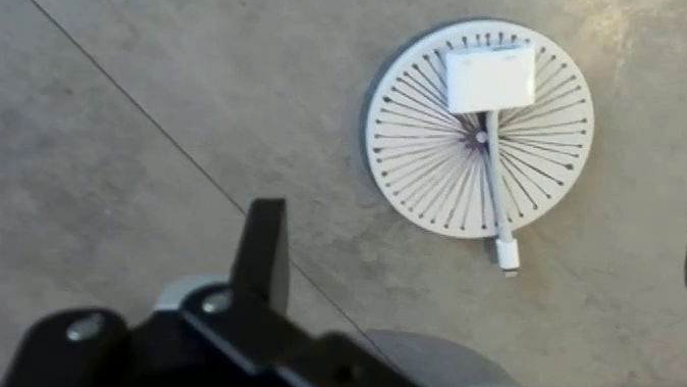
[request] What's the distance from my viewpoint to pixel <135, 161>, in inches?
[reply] about 13.4 inches
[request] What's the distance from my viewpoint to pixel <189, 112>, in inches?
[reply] about 13.0 inches
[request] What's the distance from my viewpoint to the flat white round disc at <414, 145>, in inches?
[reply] about 13.2 inches
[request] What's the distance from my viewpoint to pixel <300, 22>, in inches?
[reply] about 12.5 inches
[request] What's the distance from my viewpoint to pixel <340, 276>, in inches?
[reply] about 14.6 inches
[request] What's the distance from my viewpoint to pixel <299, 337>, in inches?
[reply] about 4.1 inches
